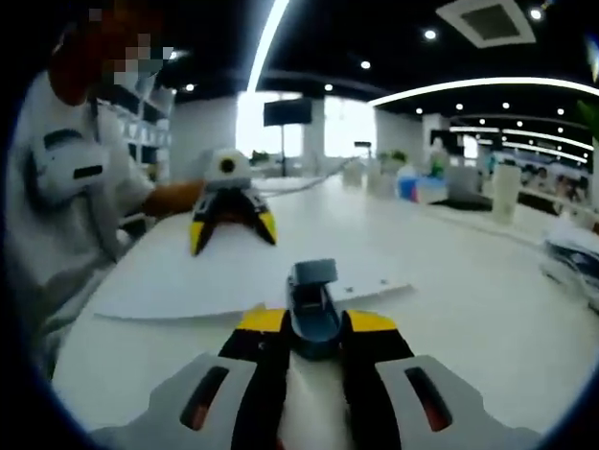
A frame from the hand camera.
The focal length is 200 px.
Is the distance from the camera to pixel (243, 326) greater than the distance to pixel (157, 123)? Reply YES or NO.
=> NO.
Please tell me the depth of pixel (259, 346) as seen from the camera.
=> 0.070m.
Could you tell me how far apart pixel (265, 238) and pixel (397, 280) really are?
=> 0.171m.
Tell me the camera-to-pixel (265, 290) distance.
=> 0.168m.
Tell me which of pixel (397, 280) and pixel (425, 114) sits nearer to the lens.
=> Pixel (397, 280).
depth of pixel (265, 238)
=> 0.269m.
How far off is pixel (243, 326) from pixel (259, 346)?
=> 0.017m.
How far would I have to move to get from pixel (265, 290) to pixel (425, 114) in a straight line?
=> 6.655m.
